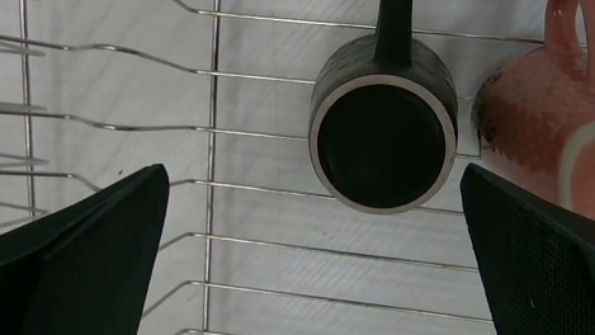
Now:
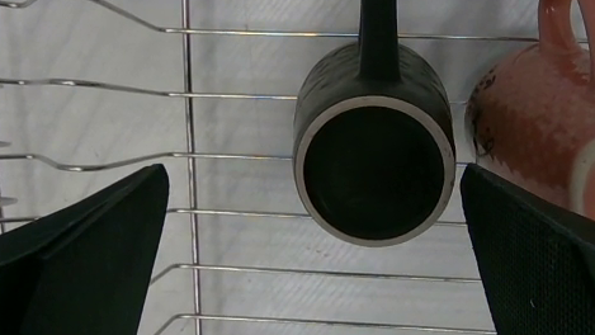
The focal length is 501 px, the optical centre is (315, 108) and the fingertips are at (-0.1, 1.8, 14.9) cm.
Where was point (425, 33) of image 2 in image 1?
[440, 30]
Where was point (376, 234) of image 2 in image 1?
[380, 201]
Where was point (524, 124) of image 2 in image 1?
[523, 114]
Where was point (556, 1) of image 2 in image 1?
[563, 6]
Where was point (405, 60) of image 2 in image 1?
[417, 50]
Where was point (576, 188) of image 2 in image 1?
[565, 170]
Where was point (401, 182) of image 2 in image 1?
[406, 155]
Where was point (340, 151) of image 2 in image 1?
[352, 123]
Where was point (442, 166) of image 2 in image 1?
[443, 143]
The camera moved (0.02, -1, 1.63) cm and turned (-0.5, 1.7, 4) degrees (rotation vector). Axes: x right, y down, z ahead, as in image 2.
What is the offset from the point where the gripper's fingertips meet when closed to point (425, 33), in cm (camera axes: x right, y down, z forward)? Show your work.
In image 1: (440, 30)
Lens distortion: small
Corrected for the turn = (440, 30) rotated by (0.5, -1.7, -4) degrees = (419, 18)
Disparity in y = 18 - 33 = -15 px
Pixels from centre = 18 - 108 = -90 px
Depth = (focal length · move down - pixels from centre · move ahead) / disparity = (501 · (-1) - (-90) · 1.63) / (-15) = (-501 - (-146.7)) / (-15) = -354.3 / (-15) = 23.6 cm
Right of the camera = (x - centre x) · depth / focal length = (425 - 315) · 23.6 / 501 = 5.2 cm
Down from the camera = (y - centre y) · depth / focal length = (33 - 108) · 23.6 / 501 = -3.5 cm
From the fingertips = (right, down, depth) - fingertips = (5.2, -3.5, 23.6) - (-0.1, 1.8, 14.9) = (5.3, -5.3, 8.7) cm
Between the fingers? no
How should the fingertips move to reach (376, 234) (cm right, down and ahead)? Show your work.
In image 1: (380, 201)
Lens distortion: small
Corrected for the turn = (380, 201) rotated by (0.5, -1.7, -4) degrees = (371, 192)
Disparity in y = 192 - 234 = -42 px
Pixels from centre = 192 - 108 = 84 px
Depth = (focal length · move down - pixels from centre · move ahead) / disparity = (501 · (-1) - 84 · 1.63) / (-42) = (-501 - 136.92) / (-42) = -637.92 / (-42) = 15.2 cm
Right of the camera = (x - centre x) · depth / focal length = (376 - 315) · 15.2 / 501 = 1.9 cm
Down from the camera = (y - centre y) · depth / focal length = (234 - 108) · 15.2 / 501 = 3.8 cm
From the fingertips = (right, down, depth) - fingertips = (1.9, 3.8, 15.2) - (-0.1, 1.8, 14.9) = (2.0, 2.0, 0.3) cm
Between the fingers? maybe
